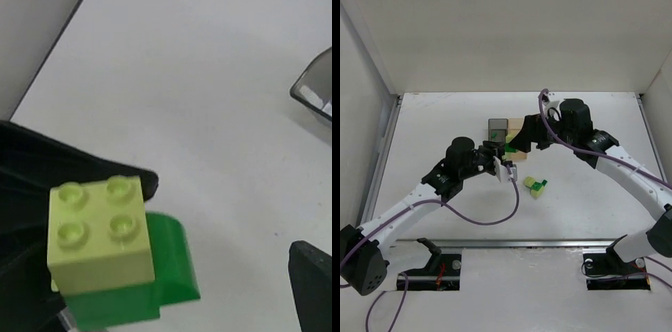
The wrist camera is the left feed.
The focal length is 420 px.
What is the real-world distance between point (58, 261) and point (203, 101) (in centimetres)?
37.1

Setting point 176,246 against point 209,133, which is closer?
point 176,246

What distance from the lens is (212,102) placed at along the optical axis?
46.9cm

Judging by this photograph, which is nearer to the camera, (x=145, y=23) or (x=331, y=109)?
(x=331, y=109)

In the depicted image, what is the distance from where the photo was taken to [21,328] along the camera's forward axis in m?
0.124

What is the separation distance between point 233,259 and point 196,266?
4.2 cm

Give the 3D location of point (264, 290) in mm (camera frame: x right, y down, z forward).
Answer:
(92, 116, 384)

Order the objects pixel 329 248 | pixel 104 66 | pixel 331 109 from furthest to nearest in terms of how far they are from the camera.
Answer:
pixel 104 66 > pixel 331 109 > pixel 329 248

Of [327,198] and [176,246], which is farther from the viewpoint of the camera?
[327,198]

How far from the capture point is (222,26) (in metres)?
0.487

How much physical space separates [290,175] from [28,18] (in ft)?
1.764

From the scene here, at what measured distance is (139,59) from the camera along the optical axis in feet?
1.815

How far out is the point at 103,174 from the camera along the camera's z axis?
0.193m

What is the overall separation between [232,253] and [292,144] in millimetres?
121

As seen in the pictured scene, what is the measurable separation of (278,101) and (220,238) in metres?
0.150

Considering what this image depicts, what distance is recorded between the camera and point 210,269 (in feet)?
1.381

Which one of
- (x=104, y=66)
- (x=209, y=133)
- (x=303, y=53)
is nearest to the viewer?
(x=303, y=53)

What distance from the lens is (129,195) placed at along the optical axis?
0.138 m

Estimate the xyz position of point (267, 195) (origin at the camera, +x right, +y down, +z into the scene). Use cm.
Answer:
(9.8, 2.9, 40.5)

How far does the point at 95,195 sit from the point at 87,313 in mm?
46

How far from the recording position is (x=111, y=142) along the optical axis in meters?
0.547

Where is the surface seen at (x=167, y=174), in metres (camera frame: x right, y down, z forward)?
(0.003, 0.010, 0.481)

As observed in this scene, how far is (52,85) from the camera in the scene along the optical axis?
0.647 meters
